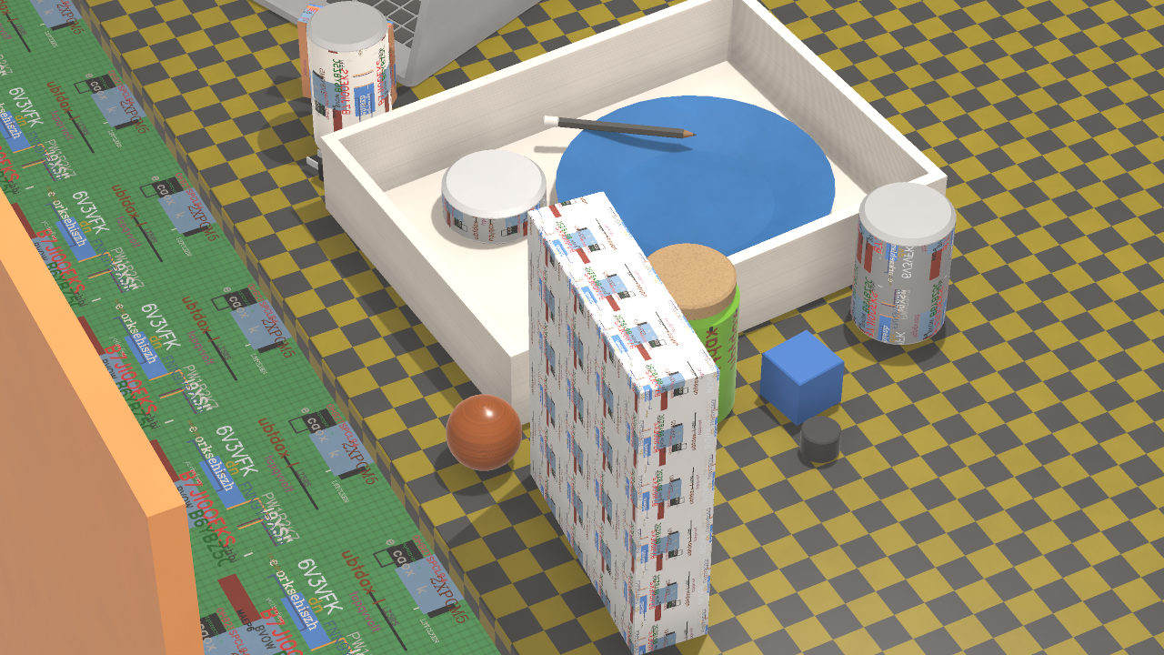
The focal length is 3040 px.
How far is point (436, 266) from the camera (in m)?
2.319
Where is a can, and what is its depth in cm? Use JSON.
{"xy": [347, 65], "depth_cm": 245.5}
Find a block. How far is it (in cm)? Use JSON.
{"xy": [801, 377], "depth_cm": 227.5}
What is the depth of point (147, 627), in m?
1.569
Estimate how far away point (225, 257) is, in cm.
382.1
